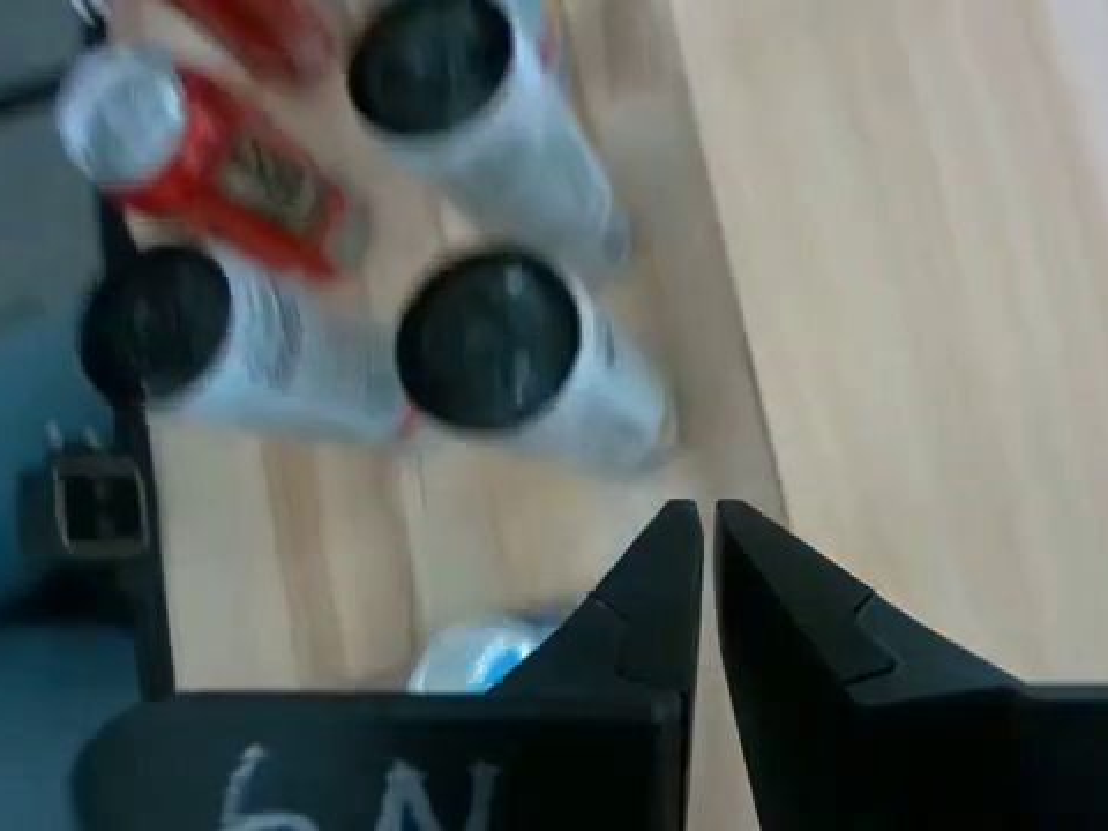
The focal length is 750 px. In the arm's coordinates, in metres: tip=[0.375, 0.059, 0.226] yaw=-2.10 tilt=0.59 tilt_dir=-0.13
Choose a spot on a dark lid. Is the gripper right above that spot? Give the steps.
Dark lid: pixel (490, 324)
Spot straight below the gripper: (798, 542)
Gap right in the image ~ -0.072 m
Gap up in the image ~ 0.058 m
Image right, in the arm's axes = (cos(yaw), sin(yaw)) = (cos(-2.10), sin(-2.10)) = (-0.505, -0.863)
Image up, in the arm's axes = (-sin(yaw), cos(yaw)) = (0.863, -0.505)
Move = gap right * image right + gap up * image up = -0.072 * (-0.505, -0.863) + 0.058 * (0.863, -0.505) = (0.086, 0.033) m
Target = tip + move = (0.375, 0.059) + (0.086, 0.033) = (0.461, 0.092) m
Distance to move = sqrt(0.086**2 + 0.033**2) = 0.092 m
Lined up (within 0.02 m)? 0.092 >= 0.02, so no
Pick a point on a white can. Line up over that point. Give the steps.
White can: pixel (218, 347)
Spot straight below the gripper: (798, 542)
Gap right in the image ~ -0.158 m
Gap up in the image ~ 0.056 m
Image right, in the arm's axes = (cos(yaw), sin(yaw)) = (cos(-2.10), sin(-2.10)) = (-0.505, -0.863)
Image up, in the arm's axes = (-sin(yaw), cos(yaw)) = (0.863, -0.505)
Move = gap right * image right + gap up * image up = -0.158 * (-0.505, -0.863) + 0.056 * (0.863, -0.505) = (0.128, 0.108) m
Target = tip + move = (0.375, 0.059) + (0.128, 0.108) = (0.503, 0.167) m
Distance to move = sqrt(0.128**2 + 0.108**2) = 0.167 m
Lined up before moving (within 0.02 m)? 0.167 >= 0.02, so no
